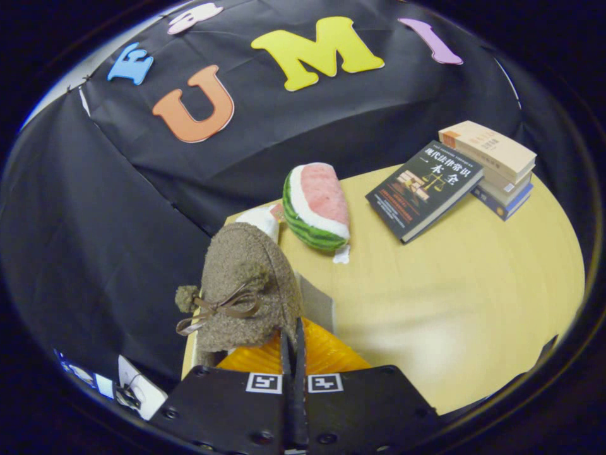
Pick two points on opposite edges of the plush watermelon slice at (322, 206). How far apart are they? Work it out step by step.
Actual size ≈ 14.7 cm
Edge pixels: (284, 214), (346, 202)
Size in pixels = √((346 - 284)² + (214 - 202)²) = 63 px
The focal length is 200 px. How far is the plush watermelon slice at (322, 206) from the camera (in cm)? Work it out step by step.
Depth = focal length · actual size / size in pixels = 200 · 14.7 / 63 = 46.7 cm
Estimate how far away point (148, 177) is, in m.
0.714
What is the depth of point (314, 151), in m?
0.689
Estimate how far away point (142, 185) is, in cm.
68.6
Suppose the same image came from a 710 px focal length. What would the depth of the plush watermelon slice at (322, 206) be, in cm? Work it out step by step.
Depth = focal length · actual size / size in pixels = 710 · 14.7 / 63 = 165.7 cm
